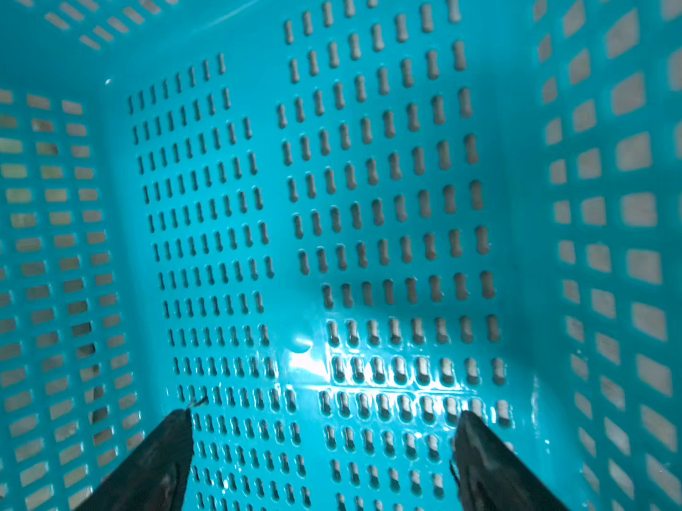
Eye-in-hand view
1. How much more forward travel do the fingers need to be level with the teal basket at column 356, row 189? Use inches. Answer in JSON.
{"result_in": 2.6}
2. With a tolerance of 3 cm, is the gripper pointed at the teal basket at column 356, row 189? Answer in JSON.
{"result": false}
